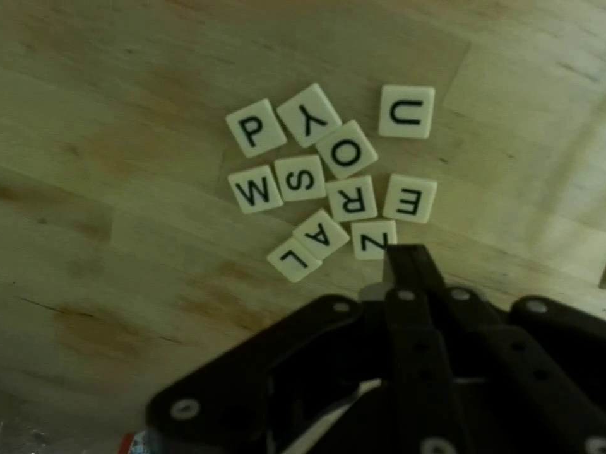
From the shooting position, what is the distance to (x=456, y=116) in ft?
0.557

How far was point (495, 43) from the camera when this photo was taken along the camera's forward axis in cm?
15.6

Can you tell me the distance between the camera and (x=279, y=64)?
0.171 metres

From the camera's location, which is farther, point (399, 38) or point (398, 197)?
point (398, 197)

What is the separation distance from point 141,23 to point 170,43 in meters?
0.012

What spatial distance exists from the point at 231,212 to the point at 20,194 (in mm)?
100

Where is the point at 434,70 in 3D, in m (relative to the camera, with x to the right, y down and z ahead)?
(0.047, -0.056, 0.163)

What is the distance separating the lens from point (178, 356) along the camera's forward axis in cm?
25.9

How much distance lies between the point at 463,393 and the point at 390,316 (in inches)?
1.11

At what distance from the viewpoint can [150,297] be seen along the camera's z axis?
23.9 centimetres

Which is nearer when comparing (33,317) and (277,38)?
(277,38)

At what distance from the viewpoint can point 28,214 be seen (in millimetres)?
225

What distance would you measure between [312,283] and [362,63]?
0.102 meters

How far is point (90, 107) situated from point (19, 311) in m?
0.136

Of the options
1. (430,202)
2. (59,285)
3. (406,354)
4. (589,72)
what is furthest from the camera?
(59,285)

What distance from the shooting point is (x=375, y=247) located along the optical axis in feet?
0.649

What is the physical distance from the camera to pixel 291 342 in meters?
0.105

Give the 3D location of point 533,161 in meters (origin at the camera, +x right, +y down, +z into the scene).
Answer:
(0.088, -0.025, 0.174)

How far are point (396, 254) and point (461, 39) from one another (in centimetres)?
7.7

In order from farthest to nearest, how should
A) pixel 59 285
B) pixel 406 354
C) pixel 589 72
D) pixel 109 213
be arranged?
pixel 59 285 → pixel 109 213 → pixel 589 72 → pixel 406 354

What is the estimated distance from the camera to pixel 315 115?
173 millimetres

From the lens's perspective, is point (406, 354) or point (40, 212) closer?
point (406, 354)

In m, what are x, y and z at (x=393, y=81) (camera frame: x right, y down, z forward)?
(0.033, -0.053, 0.167)
